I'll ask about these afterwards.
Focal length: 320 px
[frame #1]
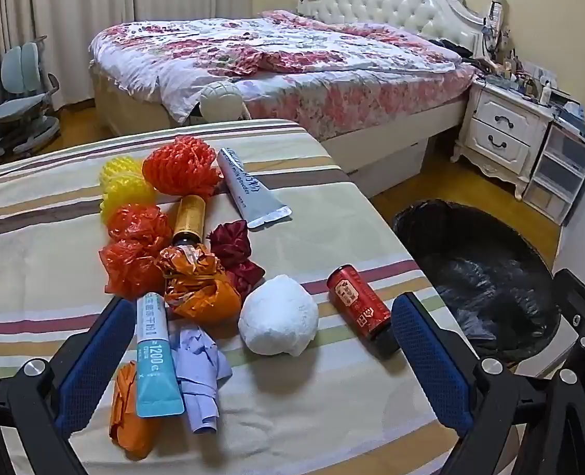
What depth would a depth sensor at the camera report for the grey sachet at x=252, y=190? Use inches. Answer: 11.3in
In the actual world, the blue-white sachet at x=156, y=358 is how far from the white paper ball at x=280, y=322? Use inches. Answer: 2.8in
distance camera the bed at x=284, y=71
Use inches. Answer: 29.9in
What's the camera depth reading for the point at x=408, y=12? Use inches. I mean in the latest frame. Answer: 70.4in
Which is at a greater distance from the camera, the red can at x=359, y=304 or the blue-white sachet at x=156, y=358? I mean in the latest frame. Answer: the red can
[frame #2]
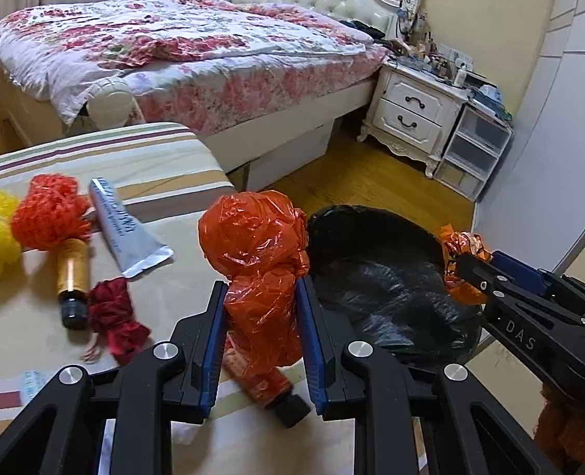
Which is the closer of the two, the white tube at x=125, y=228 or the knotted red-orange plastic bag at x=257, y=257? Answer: the knotted red-orange plastic bag
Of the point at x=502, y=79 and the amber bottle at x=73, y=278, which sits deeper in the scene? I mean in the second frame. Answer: the point at x=502, y=79
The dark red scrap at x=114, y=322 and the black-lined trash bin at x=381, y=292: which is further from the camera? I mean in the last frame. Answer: the black-lined trash bin
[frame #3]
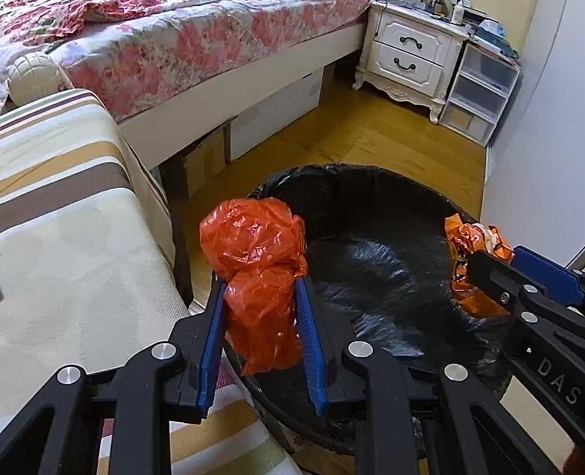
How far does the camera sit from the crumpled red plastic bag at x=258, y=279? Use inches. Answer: 4.5in
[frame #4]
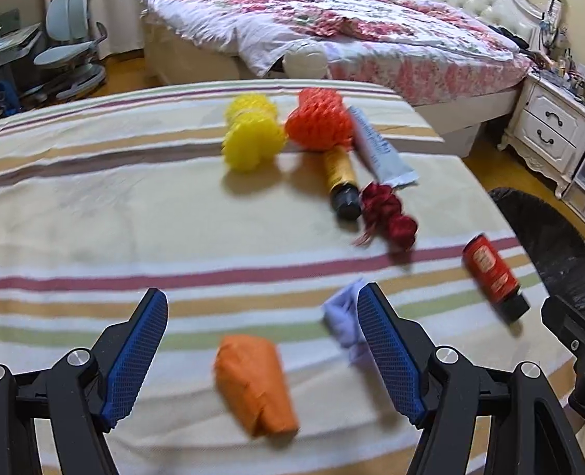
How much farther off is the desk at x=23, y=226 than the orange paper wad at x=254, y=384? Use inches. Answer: 2.4in
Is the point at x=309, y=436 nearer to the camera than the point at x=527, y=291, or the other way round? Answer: the point at x=309, y=436
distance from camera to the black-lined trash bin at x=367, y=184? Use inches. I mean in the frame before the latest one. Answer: 12.9in
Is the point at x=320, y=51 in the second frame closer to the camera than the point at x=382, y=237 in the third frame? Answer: no
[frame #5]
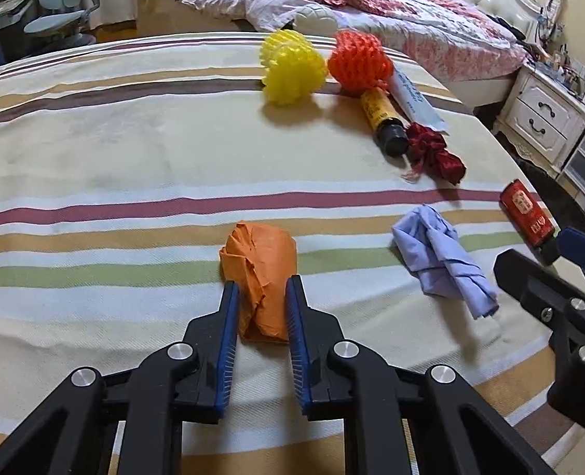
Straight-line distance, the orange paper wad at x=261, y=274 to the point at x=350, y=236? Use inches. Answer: 2.5in
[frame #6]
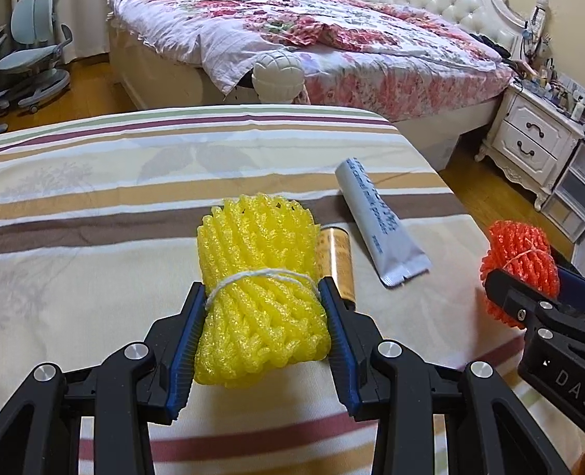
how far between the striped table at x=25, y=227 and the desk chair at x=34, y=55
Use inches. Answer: 83.0in
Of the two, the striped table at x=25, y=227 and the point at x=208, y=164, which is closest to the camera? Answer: the striped table at x=25, y=227
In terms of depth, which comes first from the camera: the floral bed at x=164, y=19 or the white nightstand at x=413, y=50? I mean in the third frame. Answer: the floral bed
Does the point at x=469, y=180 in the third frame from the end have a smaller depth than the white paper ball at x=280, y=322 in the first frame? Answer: no
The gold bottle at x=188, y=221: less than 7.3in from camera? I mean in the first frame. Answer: no
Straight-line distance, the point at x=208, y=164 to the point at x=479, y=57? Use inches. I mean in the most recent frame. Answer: 60.9in
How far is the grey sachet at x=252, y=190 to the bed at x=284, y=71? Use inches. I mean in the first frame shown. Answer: 24.2in
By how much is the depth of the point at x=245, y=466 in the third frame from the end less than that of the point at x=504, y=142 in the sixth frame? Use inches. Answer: 53.9in
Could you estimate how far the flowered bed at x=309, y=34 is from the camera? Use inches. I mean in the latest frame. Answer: 22.7in
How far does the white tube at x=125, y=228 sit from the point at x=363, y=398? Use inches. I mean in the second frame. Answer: 8.6in
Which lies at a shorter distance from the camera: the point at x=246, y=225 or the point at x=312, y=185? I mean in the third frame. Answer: the point at x=246, y=225
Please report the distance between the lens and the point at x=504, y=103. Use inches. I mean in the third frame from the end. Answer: 53.3in
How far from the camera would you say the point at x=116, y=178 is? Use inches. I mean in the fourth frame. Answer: 9.8in
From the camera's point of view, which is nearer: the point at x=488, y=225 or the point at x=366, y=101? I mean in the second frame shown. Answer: the point at x=488, y=225
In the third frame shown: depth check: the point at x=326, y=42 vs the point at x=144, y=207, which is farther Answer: the point at x=326, y=42
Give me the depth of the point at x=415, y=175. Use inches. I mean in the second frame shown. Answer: 70.8in
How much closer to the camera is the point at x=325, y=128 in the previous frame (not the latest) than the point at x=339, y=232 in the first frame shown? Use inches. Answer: 2.0in
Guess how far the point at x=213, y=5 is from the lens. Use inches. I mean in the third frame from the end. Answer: 35.0in
